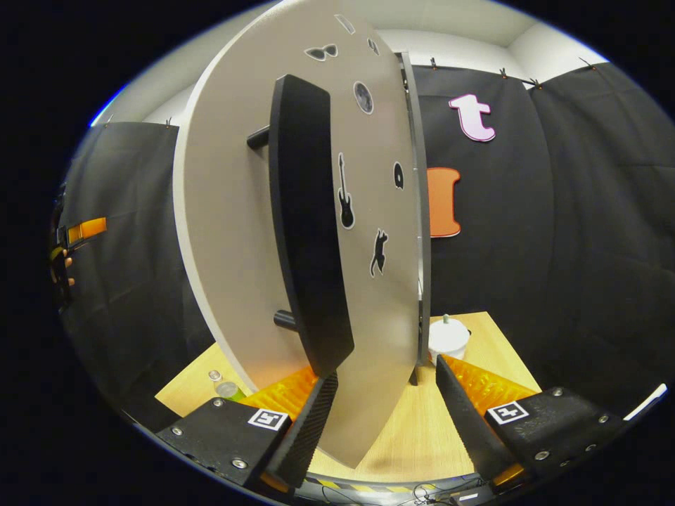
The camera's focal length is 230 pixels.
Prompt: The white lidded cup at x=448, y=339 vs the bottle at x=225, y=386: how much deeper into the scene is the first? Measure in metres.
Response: The white lidded cup at x=448, y=339 is farther by 0.128 m.

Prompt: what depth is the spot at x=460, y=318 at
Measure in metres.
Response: The camera is 0.920 m from the spot at x=460, y=318.

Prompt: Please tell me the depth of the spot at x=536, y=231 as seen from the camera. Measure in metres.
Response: Roughly 0.759 m from the viewpoint.

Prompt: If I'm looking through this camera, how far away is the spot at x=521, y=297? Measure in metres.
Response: It's about 0.846 m away.

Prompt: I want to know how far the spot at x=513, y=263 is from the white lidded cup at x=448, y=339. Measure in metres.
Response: Just about 0.629 m.

